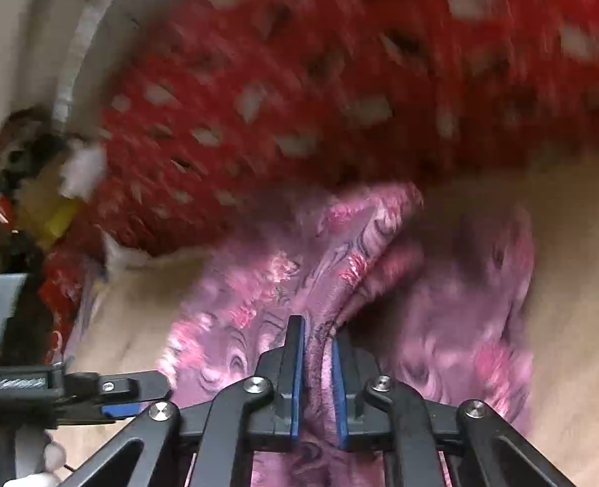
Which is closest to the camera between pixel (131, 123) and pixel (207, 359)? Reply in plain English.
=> Pixel (131, 123) and pixel (207, 359) differ in depth, and the closer of them is pixel (207, 359).
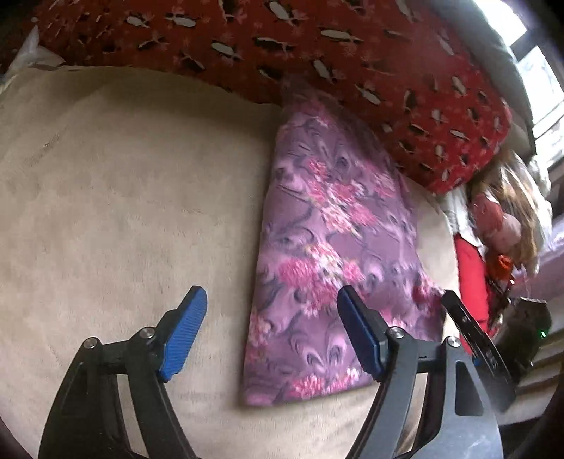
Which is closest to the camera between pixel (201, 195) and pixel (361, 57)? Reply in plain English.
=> Pixel (201, 195) and pixel (361, 57) differ in depth, and the closer of them is pixel (201, 195).
